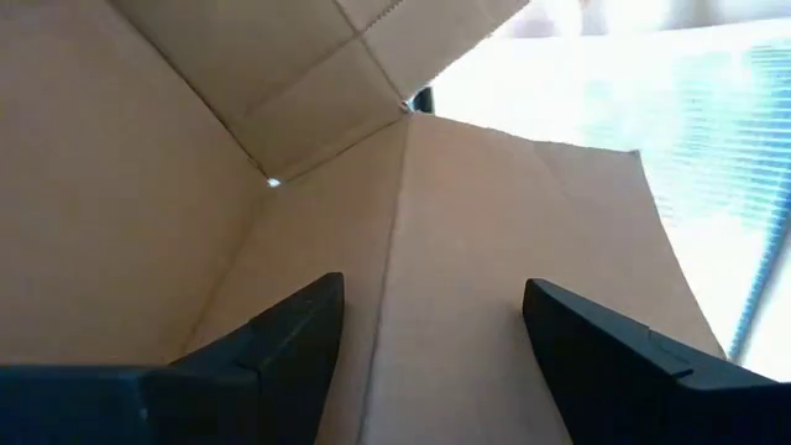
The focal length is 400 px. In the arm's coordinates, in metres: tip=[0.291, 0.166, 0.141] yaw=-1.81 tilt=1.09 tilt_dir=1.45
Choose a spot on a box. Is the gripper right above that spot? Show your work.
Box: at (179, 99)
Where the gripper would land: (436, 296)
Error right in the image ~ -0.122 m
Error up in the image ~ 0.040 m
Image right, in the arm's axes = (cos(yaw), sin(yaw)) = (cos(-1.81), sin(-1.81)) = (-0.237, -0.972)
Image up, in the arm's axes = (-sin(yaw), cos(yaw)) = (0.972, -0.237)
Move = error right * image right + error up * image up = -0.122 * (-0.237, -0.972) + 0.040 * (0.972, -0.237) = (0.068, 0.109) m
Target = tip + move = (0.291, 0.166) + (0.068, 0.109) = (0.359, 0.275) m
Distance to move = sqrt(0.068**2 + 0.109**2) = 0.128 m
Lined up (within 0.02 m)? 0.128 >= 0.02, so no
